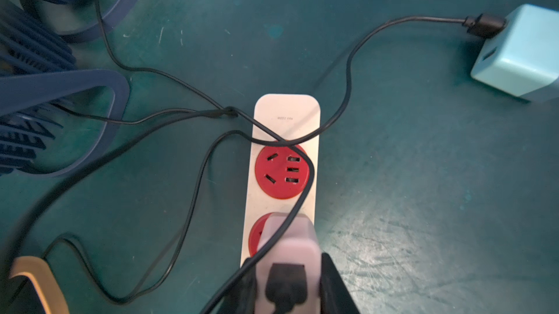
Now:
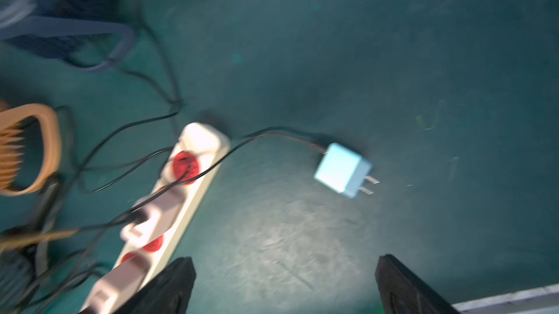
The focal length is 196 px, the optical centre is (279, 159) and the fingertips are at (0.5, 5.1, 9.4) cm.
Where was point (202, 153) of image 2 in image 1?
[301, 124]
